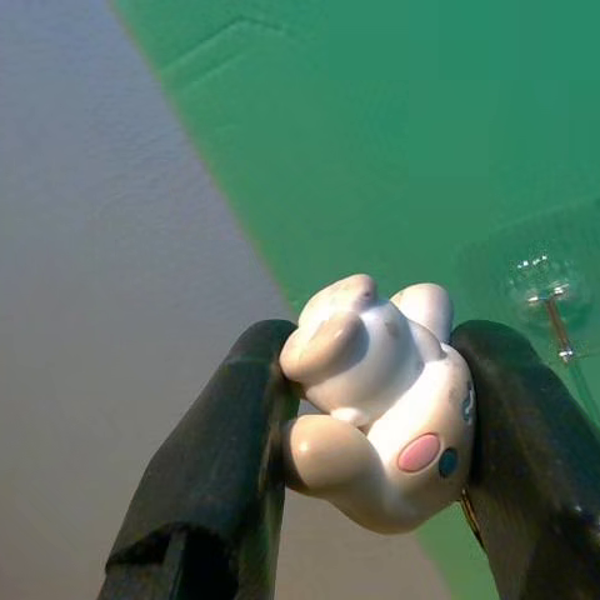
Query: the small cream figure charm, width
Report lengths in cm. Tell me briefly.
Result: 2.4 cm or so.
Query: If I'm looking through this camera, how far away is the green board? Report lengths in cm. Tell me briefly.
Result: Maybe 16.0 cm.
Query: Please estimate the real-world length of the small cream figure charm, taking its longest visible dimension. Report lengths in cm. Tell me briefly.
Result: It measures roughly 3.8 cm.
